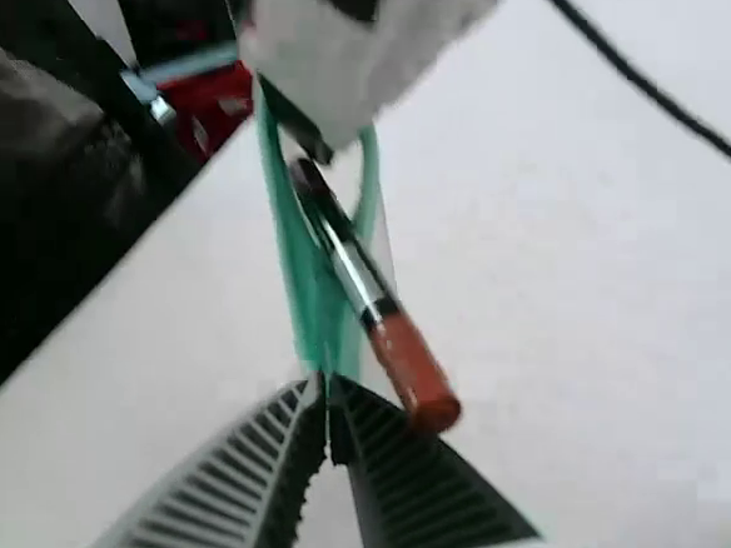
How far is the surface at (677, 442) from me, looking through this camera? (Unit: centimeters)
29.6 cm
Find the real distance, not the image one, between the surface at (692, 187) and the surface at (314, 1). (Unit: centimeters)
32.9 cm
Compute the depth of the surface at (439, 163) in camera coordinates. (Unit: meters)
0.461 m
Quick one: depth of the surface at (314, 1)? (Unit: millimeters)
133 mm
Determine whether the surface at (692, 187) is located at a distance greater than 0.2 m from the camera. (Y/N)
Y
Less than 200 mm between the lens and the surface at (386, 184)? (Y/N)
N
